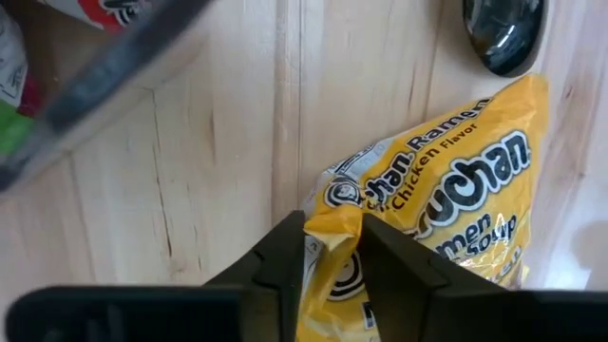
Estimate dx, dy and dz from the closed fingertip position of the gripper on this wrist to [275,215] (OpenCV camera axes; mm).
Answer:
(-23, 1, 33)

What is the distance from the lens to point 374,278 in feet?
0.278

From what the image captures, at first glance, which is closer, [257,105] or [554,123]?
[257,105]

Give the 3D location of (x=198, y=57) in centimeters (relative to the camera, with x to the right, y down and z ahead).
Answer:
(-4.0, -4.4, 11.7)

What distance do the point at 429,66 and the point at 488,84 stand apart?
3.4 centimetres

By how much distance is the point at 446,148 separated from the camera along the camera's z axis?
0.348 feet

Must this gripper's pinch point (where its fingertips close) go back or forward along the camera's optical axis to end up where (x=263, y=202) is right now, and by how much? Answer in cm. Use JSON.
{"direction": "forward", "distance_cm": 3.0}

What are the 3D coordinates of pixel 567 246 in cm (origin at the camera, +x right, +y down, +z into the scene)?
(16.7, 4.7, 19.3)

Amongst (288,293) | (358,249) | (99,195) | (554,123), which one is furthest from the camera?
(554,123)

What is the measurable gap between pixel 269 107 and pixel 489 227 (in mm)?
93

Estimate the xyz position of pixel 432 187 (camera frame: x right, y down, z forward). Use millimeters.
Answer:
(42, 5, 100)

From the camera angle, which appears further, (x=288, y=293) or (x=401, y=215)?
(x=401, y=215)

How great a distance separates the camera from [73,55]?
10.7cm

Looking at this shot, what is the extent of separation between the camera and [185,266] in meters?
0.139

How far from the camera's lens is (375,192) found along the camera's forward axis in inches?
4.21

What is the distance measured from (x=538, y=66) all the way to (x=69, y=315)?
19.8 cm

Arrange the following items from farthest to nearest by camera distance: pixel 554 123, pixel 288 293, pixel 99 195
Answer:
pixel 554 123 → pixel 99 195 → pixel 288 293

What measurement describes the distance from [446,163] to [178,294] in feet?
0.307

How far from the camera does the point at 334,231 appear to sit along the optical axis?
0.087m

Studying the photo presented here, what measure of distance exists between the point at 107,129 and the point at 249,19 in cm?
6.8

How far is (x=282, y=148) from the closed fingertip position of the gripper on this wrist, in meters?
0.043

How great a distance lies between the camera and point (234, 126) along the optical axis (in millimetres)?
127

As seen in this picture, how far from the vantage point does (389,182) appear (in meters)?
0.107

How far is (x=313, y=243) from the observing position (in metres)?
0.090

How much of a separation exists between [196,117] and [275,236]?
0.067 meters

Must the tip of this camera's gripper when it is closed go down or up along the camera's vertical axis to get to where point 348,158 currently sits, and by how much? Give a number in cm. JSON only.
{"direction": "up", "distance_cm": 2.5}

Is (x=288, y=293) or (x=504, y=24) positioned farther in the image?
(x=504, y=24)
